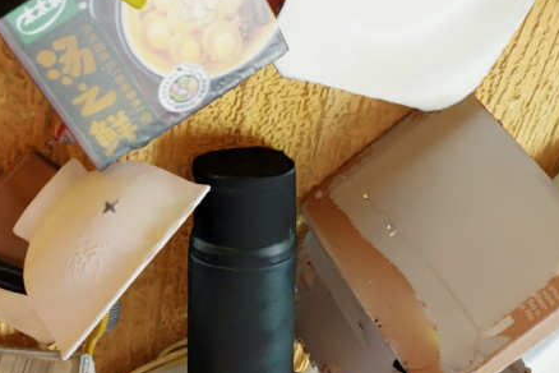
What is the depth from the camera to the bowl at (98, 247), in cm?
60.9
